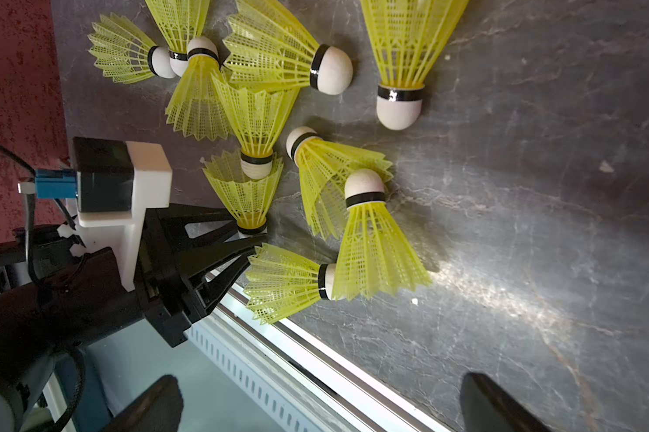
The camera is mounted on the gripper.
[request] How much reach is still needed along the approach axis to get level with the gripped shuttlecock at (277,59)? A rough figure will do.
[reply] 16 cm
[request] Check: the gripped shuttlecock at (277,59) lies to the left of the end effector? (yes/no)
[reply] yes
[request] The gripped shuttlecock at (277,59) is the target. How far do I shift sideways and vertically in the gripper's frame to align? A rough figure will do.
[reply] 3 cm left and 9 cm up
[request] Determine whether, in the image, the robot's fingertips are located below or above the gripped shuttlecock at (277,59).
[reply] below
